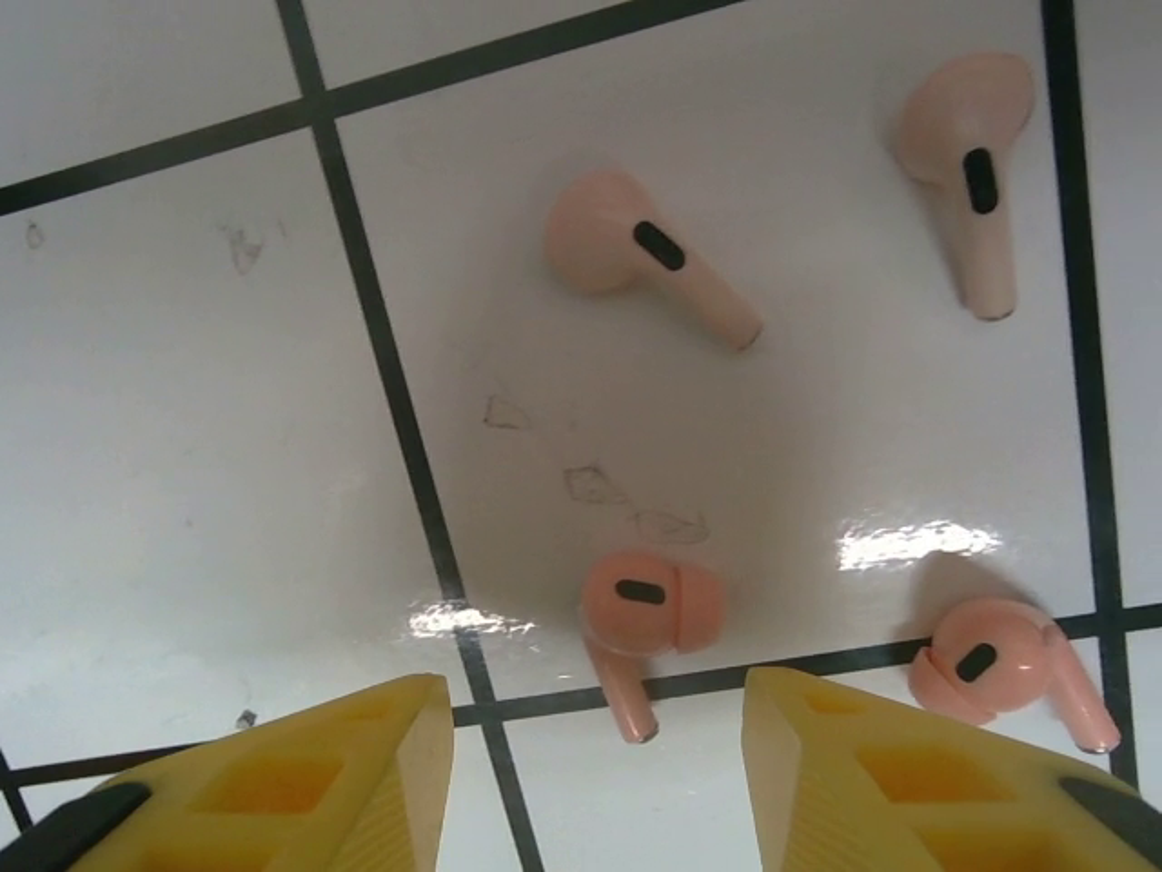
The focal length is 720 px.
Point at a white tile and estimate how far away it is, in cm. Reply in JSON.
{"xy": [890, 427], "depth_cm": 10.5}
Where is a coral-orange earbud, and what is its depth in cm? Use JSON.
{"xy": [999, 654], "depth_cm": 9.7}
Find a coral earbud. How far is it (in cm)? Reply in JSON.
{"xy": [607, 235], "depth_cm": 9.3}
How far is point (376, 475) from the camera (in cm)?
11.6
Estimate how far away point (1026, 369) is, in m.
0.10
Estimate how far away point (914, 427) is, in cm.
10.5
